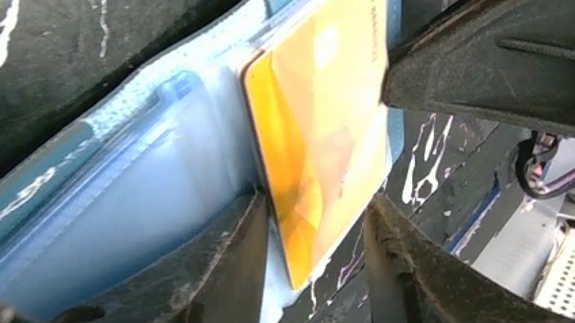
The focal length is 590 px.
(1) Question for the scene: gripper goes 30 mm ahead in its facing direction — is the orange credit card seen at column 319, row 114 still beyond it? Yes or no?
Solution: no
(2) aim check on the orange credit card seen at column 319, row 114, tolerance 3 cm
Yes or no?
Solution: yes
